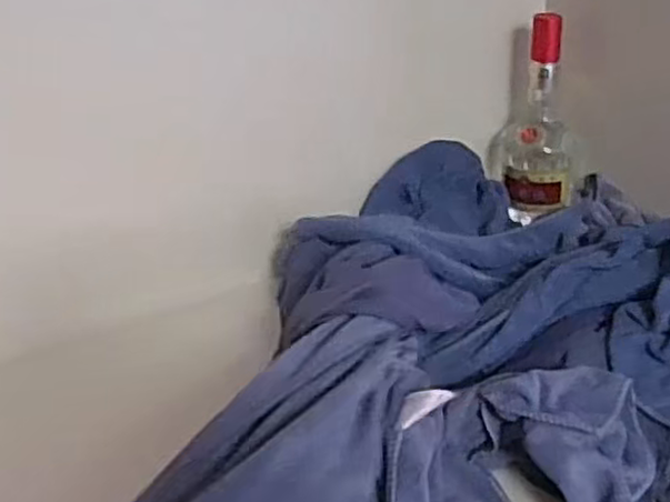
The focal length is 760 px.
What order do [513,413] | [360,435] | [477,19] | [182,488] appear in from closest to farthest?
[182,488] → [360,435] → [513,413] → [477,19]

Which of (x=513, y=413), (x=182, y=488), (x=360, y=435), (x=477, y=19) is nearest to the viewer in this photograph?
(x=182, y=488)

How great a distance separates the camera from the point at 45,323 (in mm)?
808

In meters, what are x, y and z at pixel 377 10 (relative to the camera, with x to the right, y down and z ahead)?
(0.052, -0.281, 0.874)

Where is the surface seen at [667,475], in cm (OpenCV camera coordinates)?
(23.5, 16.0, 51.4)

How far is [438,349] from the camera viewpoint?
627mm

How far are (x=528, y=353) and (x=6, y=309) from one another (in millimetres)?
491

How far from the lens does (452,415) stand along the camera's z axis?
53.2 cm

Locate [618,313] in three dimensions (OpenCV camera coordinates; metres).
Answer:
(0.232, 0.053, 0.594)

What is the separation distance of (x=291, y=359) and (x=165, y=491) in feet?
0.457

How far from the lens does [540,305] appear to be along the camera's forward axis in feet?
2.056

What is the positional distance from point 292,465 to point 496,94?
0.591 m

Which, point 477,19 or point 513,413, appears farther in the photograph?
point 477,19

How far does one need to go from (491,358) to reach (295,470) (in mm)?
262

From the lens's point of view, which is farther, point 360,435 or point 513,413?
point 513,413

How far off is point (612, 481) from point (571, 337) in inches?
5.89

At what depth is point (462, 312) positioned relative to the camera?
638mm

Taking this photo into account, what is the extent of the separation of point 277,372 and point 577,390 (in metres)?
0.213

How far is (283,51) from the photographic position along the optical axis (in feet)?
2.915

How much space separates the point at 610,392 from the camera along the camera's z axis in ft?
1.720

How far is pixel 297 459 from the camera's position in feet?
1.346

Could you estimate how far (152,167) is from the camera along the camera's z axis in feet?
2.837
